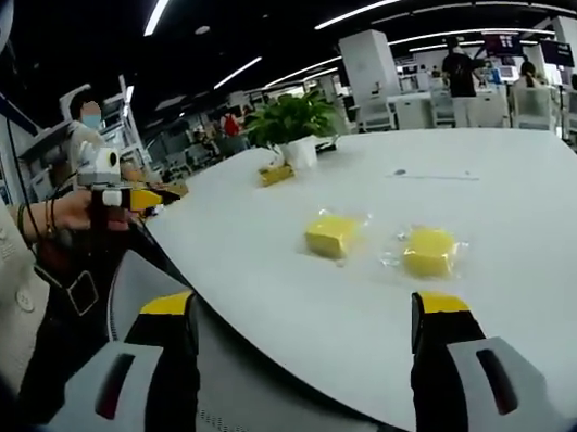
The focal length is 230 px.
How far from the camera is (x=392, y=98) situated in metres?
2.916

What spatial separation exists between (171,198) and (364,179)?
0.548m

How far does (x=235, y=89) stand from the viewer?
18.963 ft

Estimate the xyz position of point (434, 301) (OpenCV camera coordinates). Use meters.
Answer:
(0.063, 0.040, 0.082)

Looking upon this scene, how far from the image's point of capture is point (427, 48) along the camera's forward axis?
4147mm

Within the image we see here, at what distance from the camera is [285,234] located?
1.768 ft

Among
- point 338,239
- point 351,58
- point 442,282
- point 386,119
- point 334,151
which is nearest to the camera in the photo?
point 442,282

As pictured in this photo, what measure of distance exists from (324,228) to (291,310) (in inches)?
6.71

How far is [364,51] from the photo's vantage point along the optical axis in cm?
446.2

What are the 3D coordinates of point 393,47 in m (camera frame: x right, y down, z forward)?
(2.906, -4.702, 4.624)

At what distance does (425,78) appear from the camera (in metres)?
4.094

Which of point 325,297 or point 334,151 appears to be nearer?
point 325,297

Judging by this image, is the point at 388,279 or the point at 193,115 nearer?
the point at 388,279

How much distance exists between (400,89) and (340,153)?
546.8 cm

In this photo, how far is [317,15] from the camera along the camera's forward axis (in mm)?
3110

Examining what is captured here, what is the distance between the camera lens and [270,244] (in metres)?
0.525

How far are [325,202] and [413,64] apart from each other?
6575mm
